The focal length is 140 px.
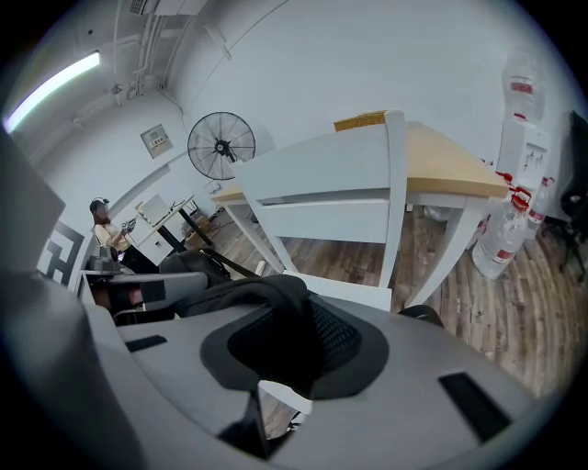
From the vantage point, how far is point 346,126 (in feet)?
1.892

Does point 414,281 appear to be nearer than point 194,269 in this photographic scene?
No

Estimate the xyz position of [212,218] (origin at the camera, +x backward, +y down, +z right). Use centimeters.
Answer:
(-292.1, -25.6, -192.7)

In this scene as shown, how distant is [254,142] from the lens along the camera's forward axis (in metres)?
1.470

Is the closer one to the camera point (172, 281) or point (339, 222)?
point (172, 281)

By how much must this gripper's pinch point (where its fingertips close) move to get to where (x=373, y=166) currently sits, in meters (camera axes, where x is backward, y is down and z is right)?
(-0.088, -0.154, 0.130)

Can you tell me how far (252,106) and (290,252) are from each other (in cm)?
177.8

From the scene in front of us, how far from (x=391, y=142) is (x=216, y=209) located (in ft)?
11.612

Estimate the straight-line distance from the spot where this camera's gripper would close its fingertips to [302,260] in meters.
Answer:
1.074

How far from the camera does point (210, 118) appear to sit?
1167 mm

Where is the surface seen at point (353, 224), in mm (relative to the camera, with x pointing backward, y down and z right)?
(-286, -12, 122)

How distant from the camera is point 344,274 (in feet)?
3.014

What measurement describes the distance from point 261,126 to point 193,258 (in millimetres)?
1892

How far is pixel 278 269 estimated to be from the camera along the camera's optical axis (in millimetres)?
1072

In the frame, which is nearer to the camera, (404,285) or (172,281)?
(172,281)

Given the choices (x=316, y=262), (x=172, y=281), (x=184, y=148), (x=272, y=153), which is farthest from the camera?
(x=184, y=148)

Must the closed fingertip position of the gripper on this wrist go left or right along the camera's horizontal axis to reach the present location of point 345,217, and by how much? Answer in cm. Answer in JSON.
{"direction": "right", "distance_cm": 11.2}

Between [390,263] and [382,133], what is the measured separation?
291 mm

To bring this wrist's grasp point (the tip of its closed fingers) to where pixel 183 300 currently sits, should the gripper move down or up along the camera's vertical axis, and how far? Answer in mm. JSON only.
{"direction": "down", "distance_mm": 19}

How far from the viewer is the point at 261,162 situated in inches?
10.96

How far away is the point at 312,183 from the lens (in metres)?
0.262

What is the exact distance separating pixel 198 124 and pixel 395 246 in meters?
1.998

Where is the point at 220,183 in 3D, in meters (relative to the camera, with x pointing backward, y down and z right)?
(-2.899, -1.086, -1.741)

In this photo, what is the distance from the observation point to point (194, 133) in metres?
1.177

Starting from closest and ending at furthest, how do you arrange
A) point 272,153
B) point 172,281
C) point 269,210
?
1. point 172,281
2. point 272,153
3. point 269,210

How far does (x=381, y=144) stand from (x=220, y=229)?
2570mm

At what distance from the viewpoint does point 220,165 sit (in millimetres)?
1504
